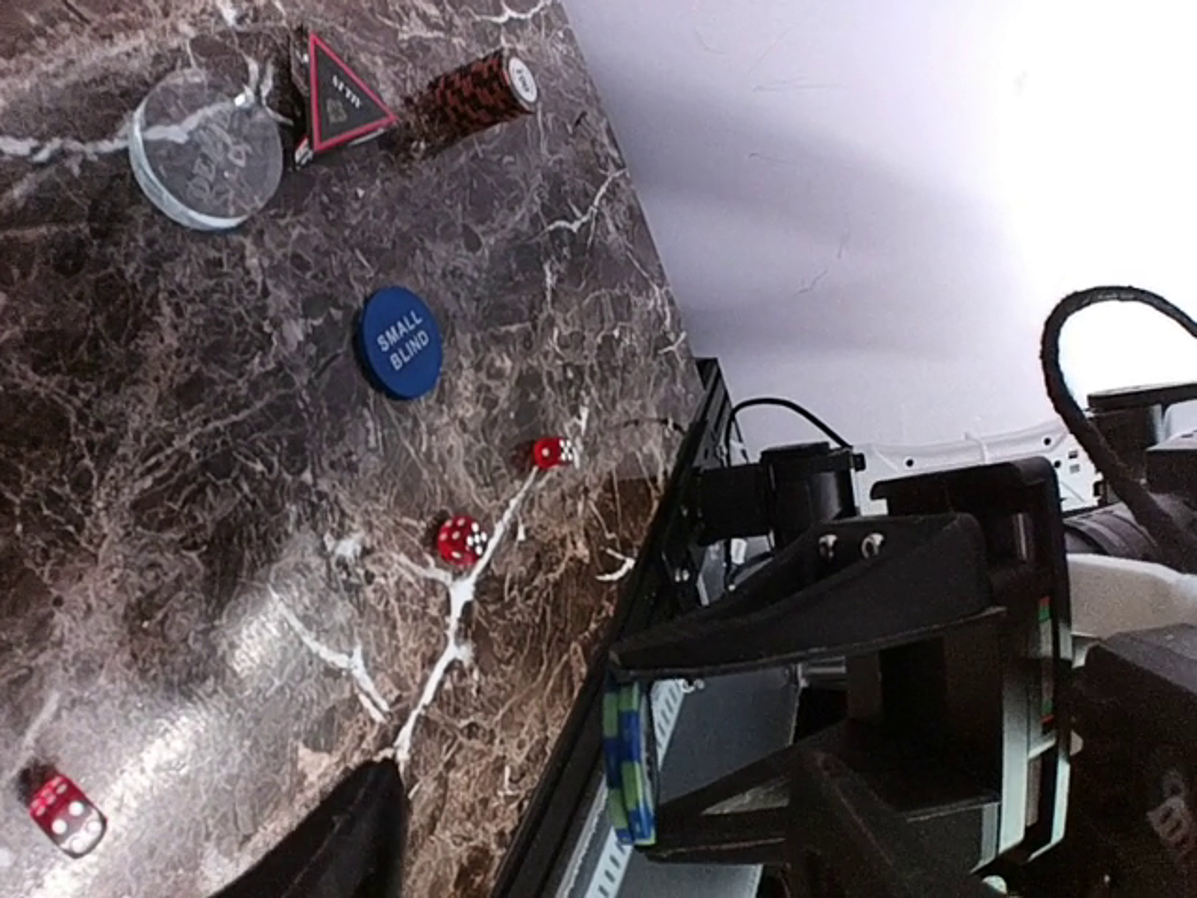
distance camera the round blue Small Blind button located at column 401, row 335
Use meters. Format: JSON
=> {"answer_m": 0.260}
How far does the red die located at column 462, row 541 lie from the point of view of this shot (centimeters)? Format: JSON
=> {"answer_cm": 26.3}
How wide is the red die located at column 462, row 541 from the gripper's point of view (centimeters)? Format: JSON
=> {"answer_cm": 2.1}
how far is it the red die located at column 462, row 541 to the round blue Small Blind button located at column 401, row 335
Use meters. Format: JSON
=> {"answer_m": 0.090}
